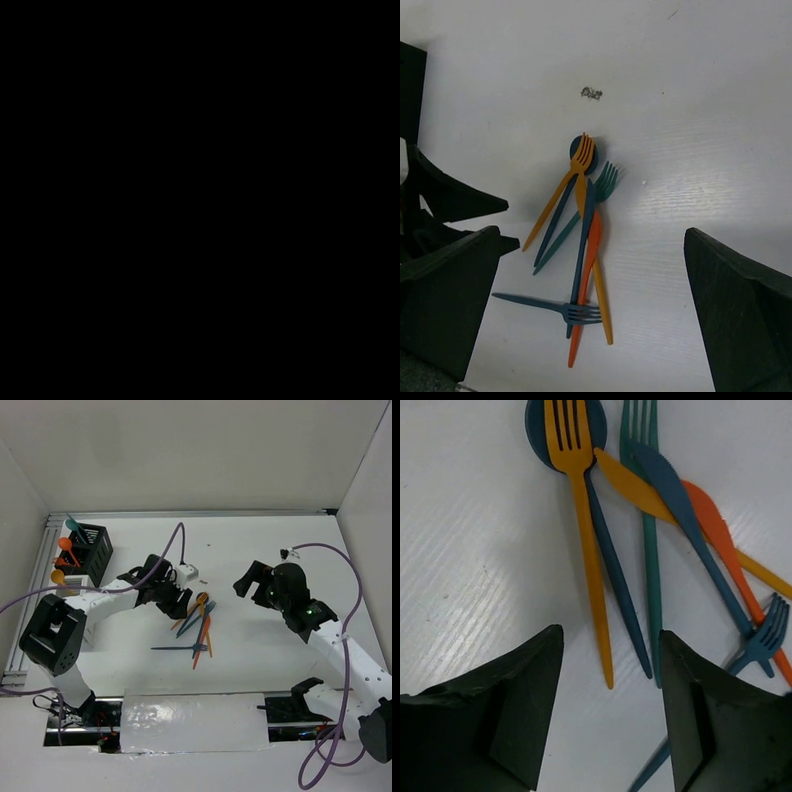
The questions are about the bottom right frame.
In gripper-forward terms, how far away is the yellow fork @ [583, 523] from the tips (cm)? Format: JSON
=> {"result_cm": 5.9}
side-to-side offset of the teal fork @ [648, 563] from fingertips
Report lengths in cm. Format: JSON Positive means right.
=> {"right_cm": 2.1}
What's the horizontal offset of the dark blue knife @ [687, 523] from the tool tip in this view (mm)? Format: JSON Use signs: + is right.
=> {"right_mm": 42}
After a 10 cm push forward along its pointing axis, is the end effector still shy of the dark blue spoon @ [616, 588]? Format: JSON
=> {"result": false}
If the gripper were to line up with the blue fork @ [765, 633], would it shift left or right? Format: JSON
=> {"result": "right"}
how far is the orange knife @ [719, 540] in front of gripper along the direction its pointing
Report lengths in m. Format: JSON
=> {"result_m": 0.067}
